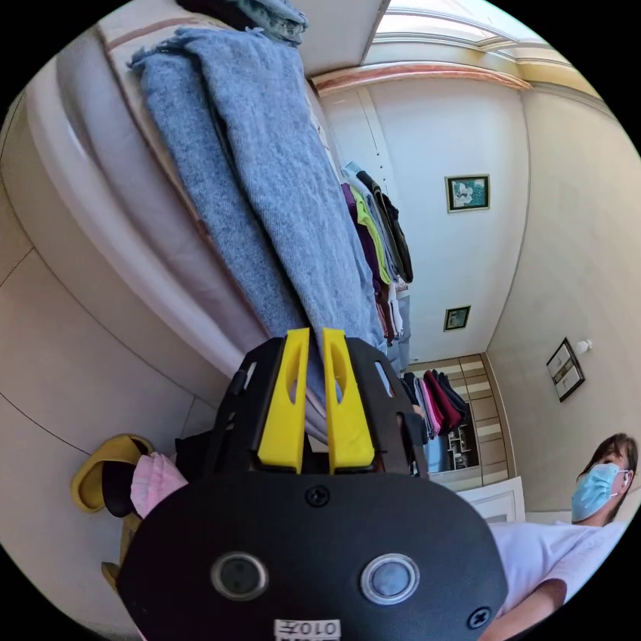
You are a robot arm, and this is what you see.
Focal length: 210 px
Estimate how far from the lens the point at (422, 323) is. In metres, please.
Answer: 3.56 meters
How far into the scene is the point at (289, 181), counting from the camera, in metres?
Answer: 0.19 meters
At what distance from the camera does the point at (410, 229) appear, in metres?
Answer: 2.44 meters
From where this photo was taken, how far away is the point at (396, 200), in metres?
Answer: 2.21 meters
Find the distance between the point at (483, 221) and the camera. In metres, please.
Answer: 2.17 meters
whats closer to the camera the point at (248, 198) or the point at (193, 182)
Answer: the point at (193, 182)
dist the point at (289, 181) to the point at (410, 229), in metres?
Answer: 2.74 meters
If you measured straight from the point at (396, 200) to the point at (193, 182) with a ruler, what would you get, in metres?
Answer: 2.66 meters
